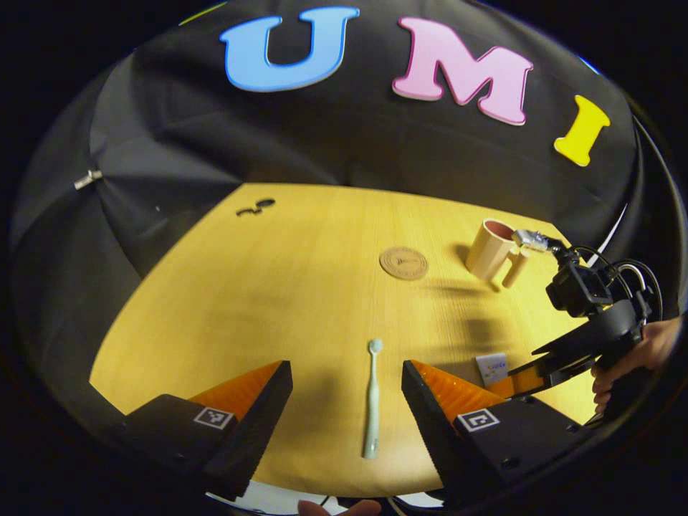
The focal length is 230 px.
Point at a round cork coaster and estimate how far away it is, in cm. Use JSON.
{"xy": [403, 262], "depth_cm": 40.8}
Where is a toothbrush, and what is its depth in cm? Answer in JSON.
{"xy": [374, 348], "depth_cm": 26.8}
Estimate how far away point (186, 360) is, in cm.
22.5
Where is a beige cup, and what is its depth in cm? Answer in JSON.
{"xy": [495, 249], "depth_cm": 33.7}
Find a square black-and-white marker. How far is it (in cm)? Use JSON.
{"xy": [215, 418], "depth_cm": 6.0}
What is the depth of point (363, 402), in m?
0.217
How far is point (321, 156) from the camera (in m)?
0.551
